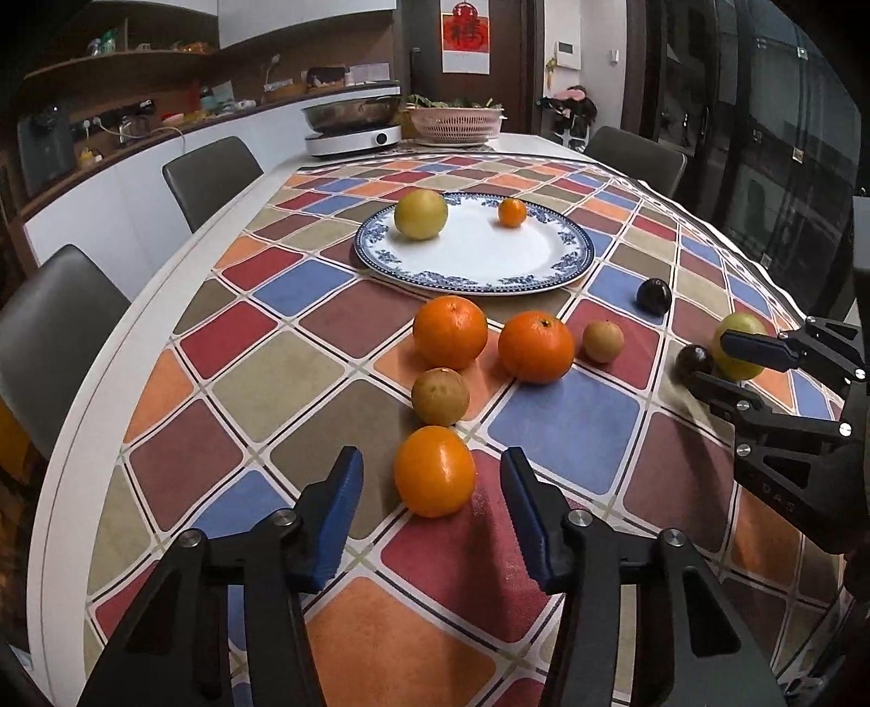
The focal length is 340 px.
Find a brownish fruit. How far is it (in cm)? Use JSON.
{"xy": [439, 394], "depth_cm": 14.6}
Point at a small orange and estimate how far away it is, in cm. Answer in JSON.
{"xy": [433, 470], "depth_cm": 11.7}
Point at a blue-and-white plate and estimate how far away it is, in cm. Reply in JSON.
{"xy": [478, 256], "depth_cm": 27.0}
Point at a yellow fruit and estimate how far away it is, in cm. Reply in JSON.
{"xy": [421, 212], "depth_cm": 26.5}
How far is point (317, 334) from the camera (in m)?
0.21
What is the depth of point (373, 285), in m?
0.25
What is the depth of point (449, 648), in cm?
9.1
